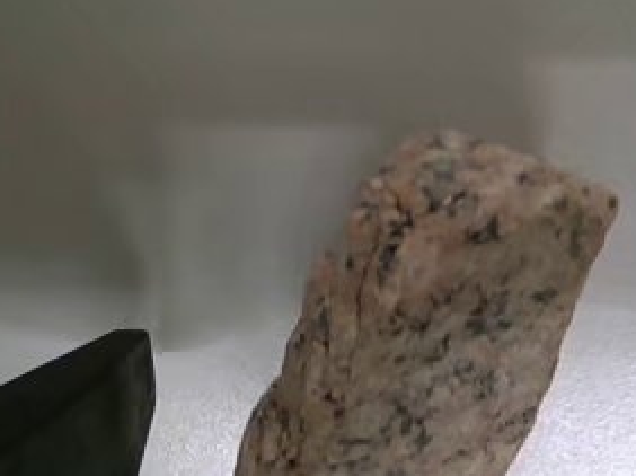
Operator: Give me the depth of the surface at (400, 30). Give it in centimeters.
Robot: Roughly 9.9 centimeters
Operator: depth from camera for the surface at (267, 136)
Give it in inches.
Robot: Roughly 4.1 inches
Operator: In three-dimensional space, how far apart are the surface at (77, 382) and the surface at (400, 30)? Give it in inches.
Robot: Roughly 2.0 inches
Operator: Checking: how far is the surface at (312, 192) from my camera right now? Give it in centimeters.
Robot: Roughly 10.7 centimeters
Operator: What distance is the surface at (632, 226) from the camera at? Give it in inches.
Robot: Roughly 4.0 inches
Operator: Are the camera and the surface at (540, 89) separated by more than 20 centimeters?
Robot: No
